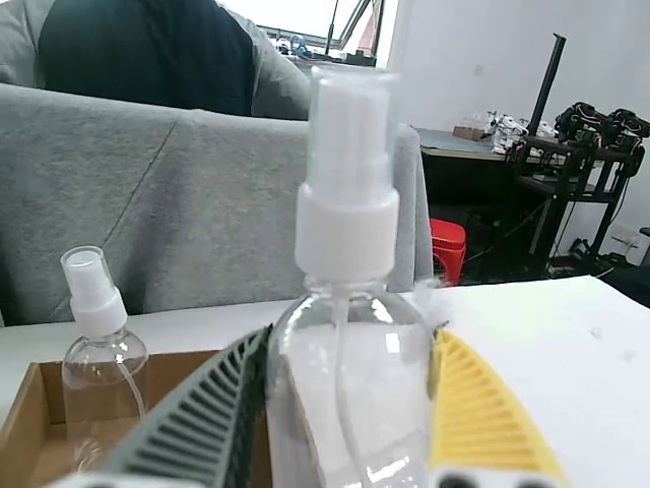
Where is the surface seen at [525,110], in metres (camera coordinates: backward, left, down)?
(-2.427, -1.052, -0.716)

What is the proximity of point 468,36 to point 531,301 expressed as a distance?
2022 mm

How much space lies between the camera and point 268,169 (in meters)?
0.444

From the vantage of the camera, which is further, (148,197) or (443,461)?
(148,197)

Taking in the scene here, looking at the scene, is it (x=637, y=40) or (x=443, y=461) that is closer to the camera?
(x=443, y=461)

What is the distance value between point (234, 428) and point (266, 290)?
42.5cm

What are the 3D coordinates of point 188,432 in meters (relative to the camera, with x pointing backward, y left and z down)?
(-0.082, 0.025, 0.033)

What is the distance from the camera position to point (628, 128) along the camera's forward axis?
67.43 inches

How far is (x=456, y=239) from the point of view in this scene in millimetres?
1590

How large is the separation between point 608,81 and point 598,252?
941 mm

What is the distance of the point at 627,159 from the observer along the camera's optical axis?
5.700 ft

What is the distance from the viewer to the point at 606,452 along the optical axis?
13.63 inches

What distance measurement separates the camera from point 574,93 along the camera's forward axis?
2413 mm

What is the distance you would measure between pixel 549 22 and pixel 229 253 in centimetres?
245.1

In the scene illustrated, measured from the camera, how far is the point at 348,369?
98mm

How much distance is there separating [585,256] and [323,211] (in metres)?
2.282

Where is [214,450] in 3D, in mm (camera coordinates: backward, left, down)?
(-81, 20, 36)

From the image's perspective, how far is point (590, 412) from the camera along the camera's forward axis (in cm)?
38.8

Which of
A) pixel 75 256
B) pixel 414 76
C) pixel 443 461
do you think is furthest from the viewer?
pixel 414 76

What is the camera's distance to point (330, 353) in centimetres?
9.9

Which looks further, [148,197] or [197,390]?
[148,197]

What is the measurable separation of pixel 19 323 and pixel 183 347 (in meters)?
0.169

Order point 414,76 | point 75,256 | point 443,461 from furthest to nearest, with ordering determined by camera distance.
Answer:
point 414,76 → point 75,256 → point 443,461
